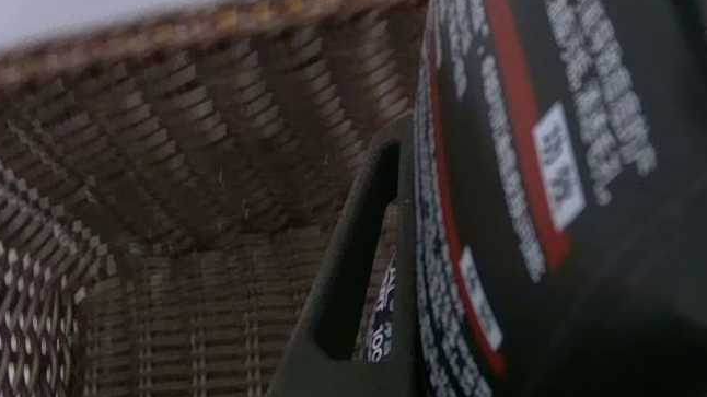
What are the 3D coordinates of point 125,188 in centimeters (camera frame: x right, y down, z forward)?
(-7.8, -0.4, 25.7)

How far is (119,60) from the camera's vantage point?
212 millimetres

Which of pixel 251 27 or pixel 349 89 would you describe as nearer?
pixel 251 27

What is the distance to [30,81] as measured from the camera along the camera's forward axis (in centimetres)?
21.6

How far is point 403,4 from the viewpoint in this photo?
206 millimetres

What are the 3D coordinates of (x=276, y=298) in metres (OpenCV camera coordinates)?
(-0.028, 0.037, 0.273)

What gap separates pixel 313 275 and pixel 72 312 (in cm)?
9.3

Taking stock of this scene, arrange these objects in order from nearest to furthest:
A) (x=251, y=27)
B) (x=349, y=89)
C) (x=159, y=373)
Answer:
(x=251, y=27)
(x=349, y=89)
(x=159, y=373)

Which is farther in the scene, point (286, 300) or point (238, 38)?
point (286, 300)

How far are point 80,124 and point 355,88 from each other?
86 millimetres

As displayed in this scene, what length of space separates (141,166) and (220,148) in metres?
0.028

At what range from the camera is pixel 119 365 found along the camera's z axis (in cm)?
27.3

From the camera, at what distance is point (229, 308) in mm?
274

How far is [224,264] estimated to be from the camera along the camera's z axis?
28.3 centimetres

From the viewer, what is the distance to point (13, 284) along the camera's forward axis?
0.267 metres

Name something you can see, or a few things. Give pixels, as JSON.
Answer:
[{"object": "black tube", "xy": [574, 130]}]

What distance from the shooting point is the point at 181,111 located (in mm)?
230

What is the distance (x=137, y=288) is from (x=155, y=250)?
0.016 m
